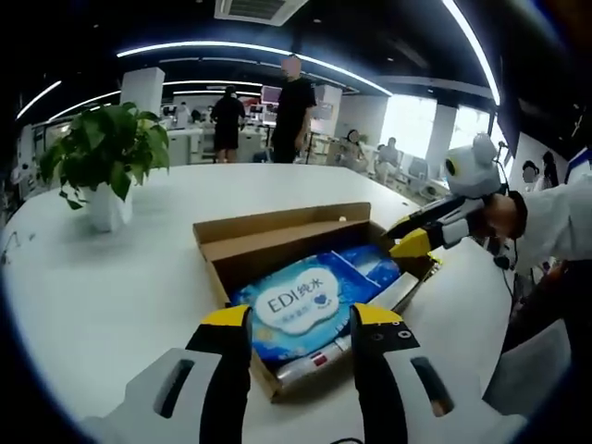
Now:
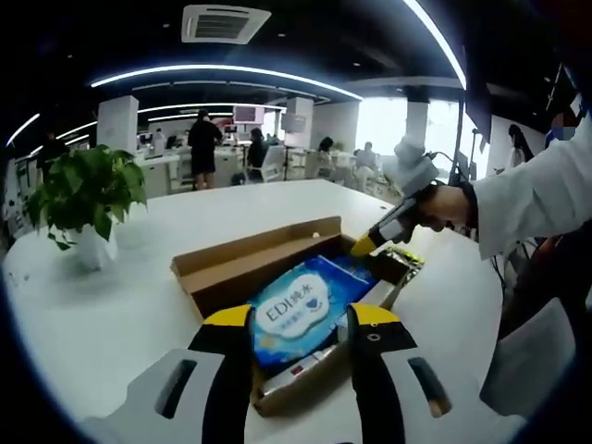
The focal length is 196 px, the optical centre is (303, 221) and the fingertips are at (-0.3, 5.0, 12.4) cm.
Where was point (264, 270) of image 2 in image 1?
[287, 248]
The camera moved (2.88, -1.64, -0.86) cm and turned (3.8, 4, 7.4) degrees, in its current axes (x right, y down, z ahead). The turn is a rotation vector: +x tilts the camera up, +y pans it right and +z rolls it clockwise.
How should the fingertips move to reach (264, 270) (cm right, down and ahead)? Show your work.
In image 1: (287, 248)
Lens distortion: too large to triangulate
Estimated depth ≈ 26.9 cm
Right of the camera ≈ -5.6 cm
Down from the camera ≈ 7.1 cm
Offset = (right, down, depth) - fingertips = (-5.6, 7.1, 26.9) - (-0.3, 5.0, 12.4) = (-5.3, 2.1, 14.5) cm
Would the fingertips close on that exact spot? no
